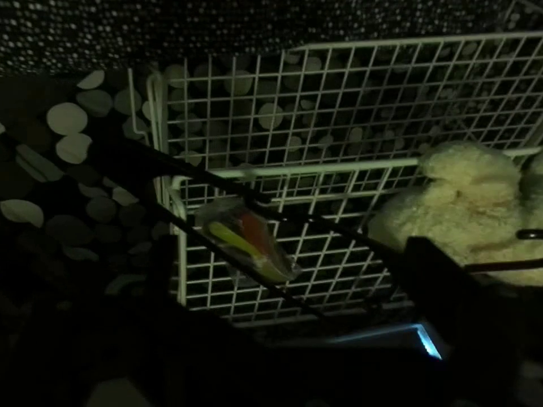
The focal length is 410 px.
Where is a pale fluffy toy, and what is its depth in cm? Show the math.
Pixel: (465, 211)
Opposite edges: (465, 263), (476, 144)
Size in the image = sqrt((476 - 465)**2 + (263 - 144)**2) = 120 px
Physical size ~ 9.0 cm
Distance from the camera = focal length * physical size / size in the image = 410 * 9.0 / 120 = 30.8 cm
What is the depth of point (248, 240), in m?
0.317
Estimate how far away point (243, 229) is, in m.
0.309
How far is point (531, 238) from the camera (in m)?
0.306
